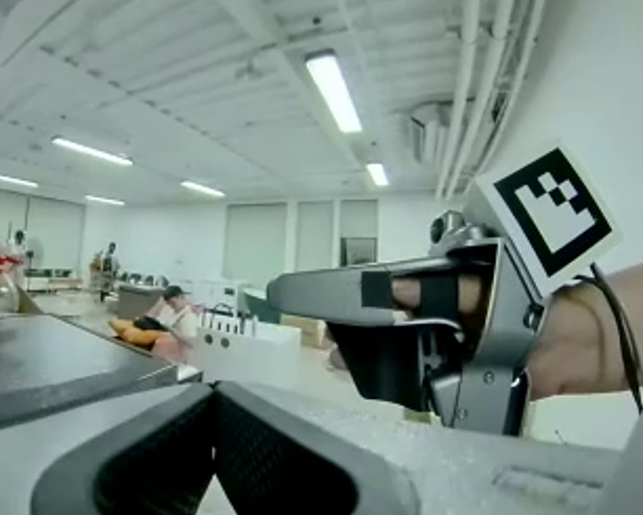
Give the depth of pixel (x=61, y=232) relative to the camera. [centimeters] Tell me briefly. Seen from the camera, pixel (x=61, y=232) lies at a depth of 461.1 cm.
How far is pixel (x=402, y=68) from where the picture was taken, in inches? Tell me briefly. From the viewpoint of this photo, pixel (x=402, y=68) is 98.0 in away.
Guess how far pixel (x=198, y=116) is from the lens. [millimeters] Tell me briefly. The distance between the lens and pixel (x=198, y=116) is 3210 mm.
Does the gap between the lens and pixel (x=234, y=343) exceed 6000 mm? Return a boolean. false
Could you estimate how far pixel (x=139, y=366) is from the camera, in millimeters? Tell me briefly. Pixel (x=139, y=366) has a depth from the camera of 506 mm.
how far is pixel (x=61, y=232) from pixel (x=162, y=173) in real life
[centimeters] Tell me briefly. A string stretched from pixel (x=162, y=173) to pixel (x=61, y=232) would measure 246.3 cm.
